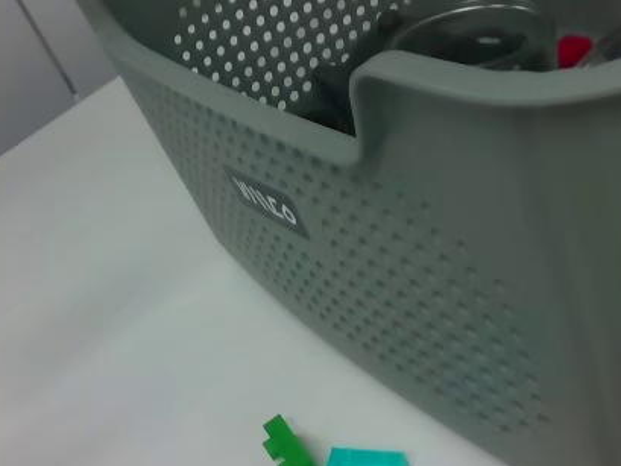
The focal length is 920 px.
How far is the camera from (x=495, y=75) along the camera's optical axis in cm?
20.0

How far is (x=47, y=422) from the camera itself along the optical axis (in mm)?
471

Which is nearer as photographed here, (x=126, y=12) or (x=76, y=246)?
(x=126, y=12)

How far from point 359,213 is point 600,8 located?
29.8 cm

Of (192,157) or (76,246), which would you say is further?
(76,246)

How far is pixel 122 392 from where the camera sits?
468 mm

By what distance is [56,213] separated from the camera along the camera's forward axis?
24.81 inches

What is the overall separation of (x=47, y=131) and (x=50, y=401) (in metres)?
0.314

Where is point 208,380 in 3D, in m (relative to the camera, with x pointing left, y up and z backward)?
(0.050, -0.073, -0.452)

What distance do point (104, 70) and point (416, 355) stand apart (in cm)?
62.1

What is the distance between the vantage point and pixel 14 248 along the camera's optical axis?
616 mm

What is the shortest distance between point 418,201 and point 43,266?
0.383 metres

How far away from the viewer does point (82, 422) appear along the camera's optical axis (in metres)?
0.462

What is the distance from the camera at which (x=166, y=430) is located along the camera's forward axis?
1.432ft

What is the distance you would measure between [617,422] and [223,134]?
0.174 m

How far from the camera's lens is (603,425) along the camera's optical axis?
273mm

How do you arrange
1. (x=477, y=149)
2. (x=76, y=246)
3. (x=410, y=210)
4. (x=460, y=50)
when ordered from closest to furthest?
(x=477, y=149) < (x=410, y=210) < (x=460, y=50) < (x=76, y=246)

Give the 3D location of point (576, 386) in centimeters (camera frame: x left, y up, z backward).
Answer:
(-7.5, -4.4, -26.6)

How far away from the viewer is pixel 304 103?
1.834 feet

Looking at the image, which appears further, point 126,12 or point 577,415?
point 126,12

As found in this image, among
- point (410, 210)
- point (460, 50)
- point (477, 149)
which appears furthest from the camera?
point (460, 50)

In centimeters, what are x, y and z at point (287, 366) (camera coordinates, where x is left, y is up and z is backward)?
(1.1, -6.4, -43.9)
